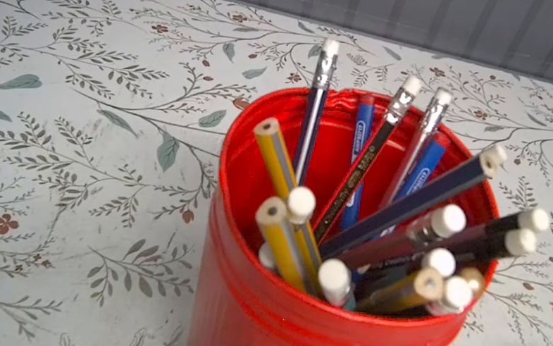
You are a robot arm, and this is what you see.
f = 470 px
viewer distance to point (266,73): 47 centimetres.
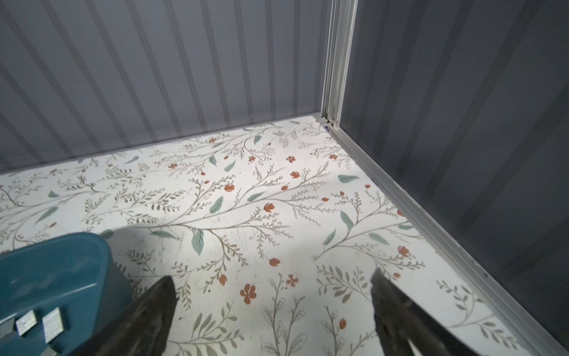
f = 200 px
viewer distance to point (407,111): 31 centimetres.
